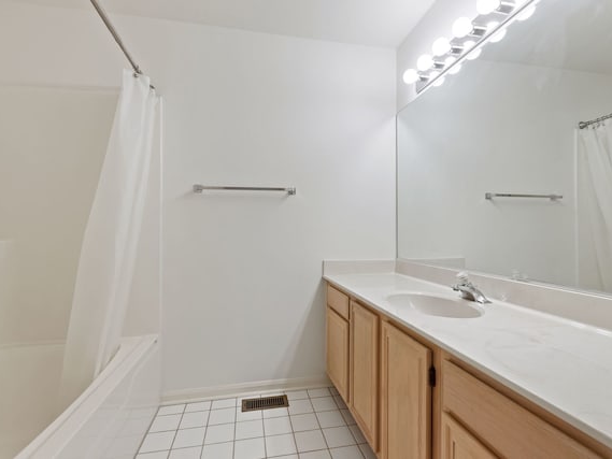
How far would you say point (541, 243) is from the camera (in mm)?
1114

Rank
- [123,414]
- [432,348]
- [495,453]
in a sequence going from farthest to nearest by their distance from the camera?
1. [123,414]
2. [432,348]
3. [495,453]

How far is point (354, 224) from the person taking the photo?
2012 millimetres

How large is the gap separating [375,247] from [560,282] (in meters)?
1.09

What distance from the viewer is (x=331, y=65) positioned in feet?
6.49

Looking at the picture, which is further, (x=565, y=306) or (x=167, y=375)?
(x=167, y=375)

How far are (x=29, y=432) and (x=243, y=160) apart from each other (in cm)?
174

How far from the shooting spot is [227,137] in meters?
1.83

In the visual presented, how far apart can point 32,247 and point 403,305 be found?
6.64 feet

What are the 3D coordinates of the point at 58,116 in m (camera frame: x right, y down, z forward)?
(-1.40, -0.64, 1.65)

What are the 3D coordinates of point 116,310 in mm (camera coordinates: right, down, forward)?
(-887, 378, 1364)

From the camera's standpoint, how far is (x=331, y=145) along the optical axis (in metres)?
1.98

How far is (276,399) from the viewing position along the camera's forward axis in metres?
1.80

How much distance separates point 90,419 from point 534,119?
191 centimetres

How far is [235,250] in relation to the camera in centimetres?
185

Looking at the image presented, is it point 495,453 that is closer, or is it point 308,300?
point 495,453

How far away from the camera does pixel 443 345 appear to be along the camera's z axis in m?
0.79

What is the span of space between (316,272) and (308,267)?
0.23ft

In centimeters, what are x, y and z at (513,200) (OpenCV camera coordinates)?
(87, -12, 123)

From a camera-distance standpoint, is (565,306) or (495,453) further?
(565,306)

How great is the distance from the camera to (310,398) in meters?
1.82

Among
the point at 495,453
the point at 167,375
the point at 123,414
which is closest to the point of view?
the point at 495,453

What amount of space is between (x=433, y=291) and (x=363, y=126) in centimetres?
119
